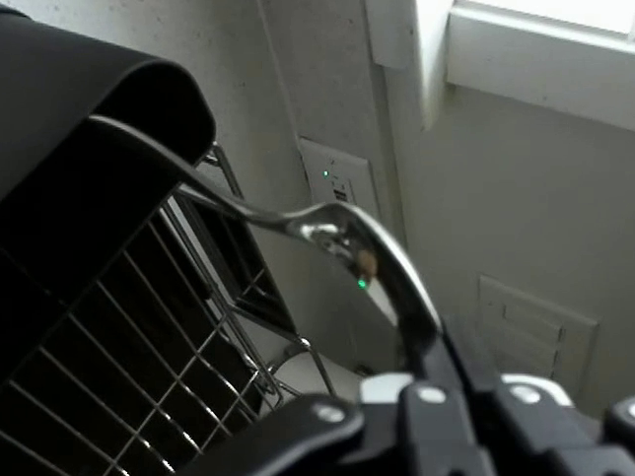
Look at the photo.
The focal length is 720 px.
Depth to point <494, 271>, please. In metres, please. The image puts point <494, 271> at a depth of 0.713 m.
How much larger is the depth of point <282, 102> than that of point <628, 58>? In metres, please. Point <282, 102> is more remote from the camera than point <628, 58> by 0.228 m.
How far into the scene is point <241, 331>, counting from the camera? In metres, please. From the lens, point <241, 331> is about 0.576 m away.
Less than 0.32 m from the camera: is that where point <156, 389> is? (yes/no) no
